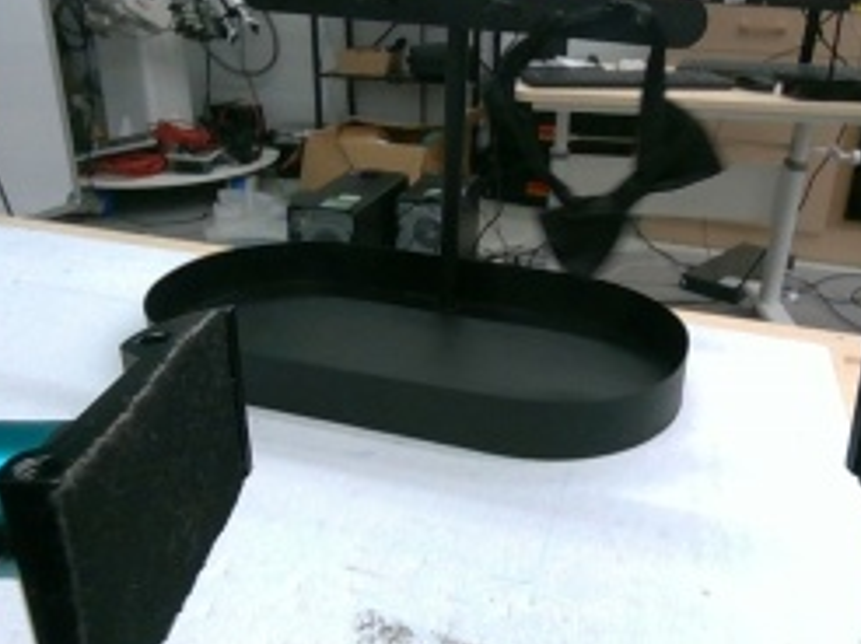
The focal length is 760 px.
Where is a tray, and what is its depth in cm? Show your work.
Pixel: (428, 351)
Endpoints: (143, 308), (681, 385)
Span in pixels = √((681 − 143)² + (385 − 308)²) = 543 px
Actual span ≈ 28.3 cm
Distance from the camera = focal length × actual span ÷ span in pixels = 760 × 28.3 ÷ 543 = 39.6 cm
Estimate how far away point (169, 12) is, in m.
2.686
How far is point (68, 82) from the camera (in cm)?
275.2
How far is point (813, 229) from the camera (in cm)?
243.6
